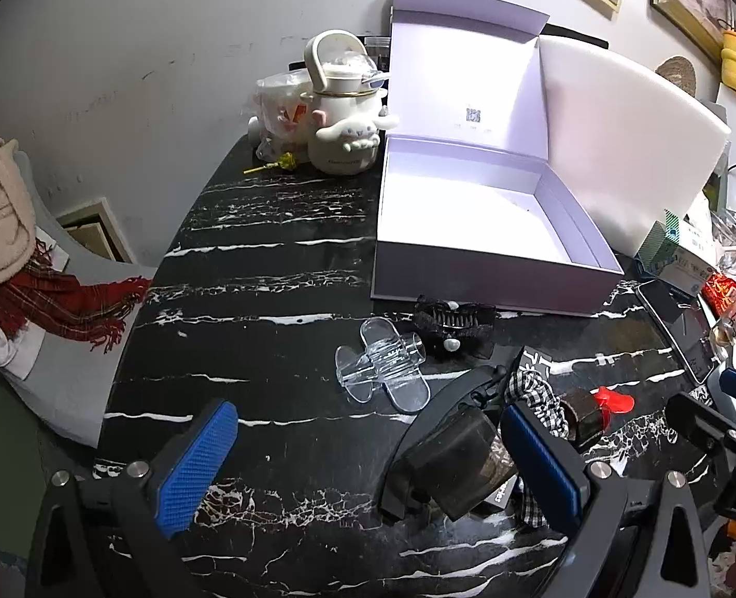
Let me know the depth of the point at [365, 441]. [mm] about 184 mm
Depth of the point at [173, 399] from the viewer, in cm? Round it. about 19 cm
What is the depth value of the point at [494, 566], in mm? about 126 mm
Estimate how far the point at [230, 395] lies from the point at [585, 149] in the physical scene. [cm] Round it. about 46 cm
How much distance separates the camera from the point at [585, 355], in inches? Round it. about 9 in
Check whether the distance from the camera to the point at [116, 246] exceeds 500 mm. yes
